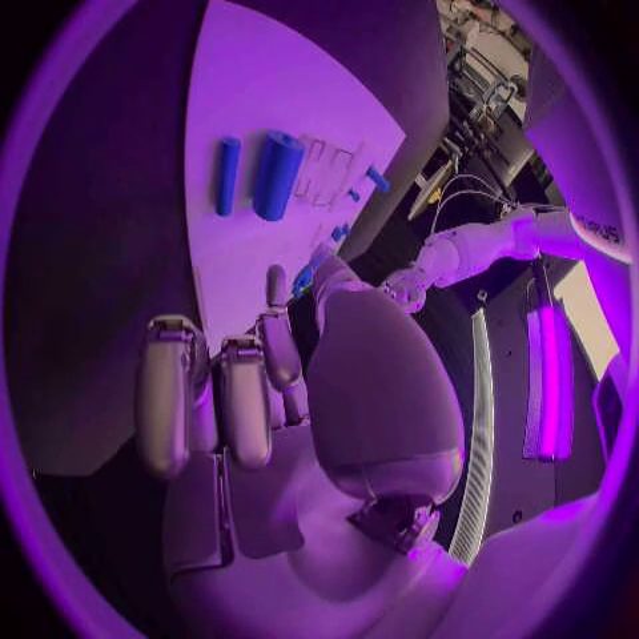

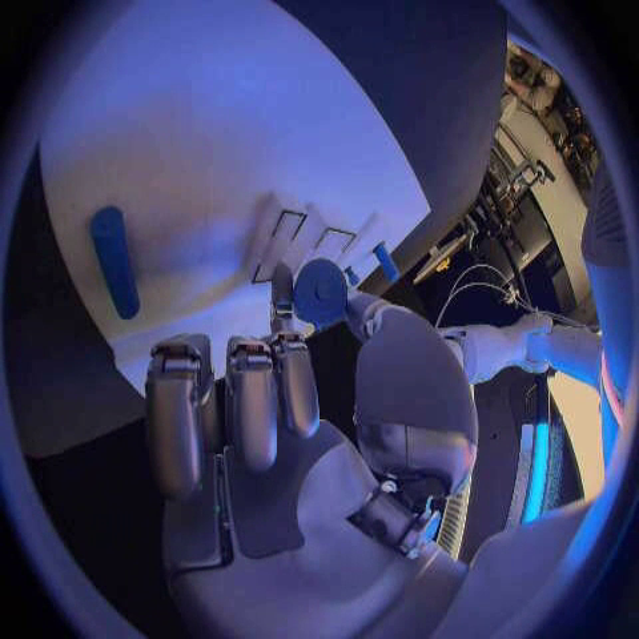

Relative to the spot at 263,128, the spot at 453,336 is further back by 261 millimeters.
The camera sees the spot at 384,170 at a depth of 122 millimeters.
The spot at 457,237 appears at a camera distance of 1154 millimeters.
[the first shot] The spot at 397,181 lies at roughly 450 millimeters from the camera.
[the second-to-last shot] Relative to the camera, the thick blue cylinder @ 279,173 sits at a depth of 121 millimeters.
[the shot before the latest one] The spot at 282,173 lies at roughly 122 millimeters from the camera.
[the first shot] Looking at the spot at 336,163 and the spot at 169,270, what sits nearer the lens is the spot at 169,270.
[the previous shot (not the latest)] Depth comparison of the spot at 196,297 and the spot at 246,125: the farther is the spot at 196,297.
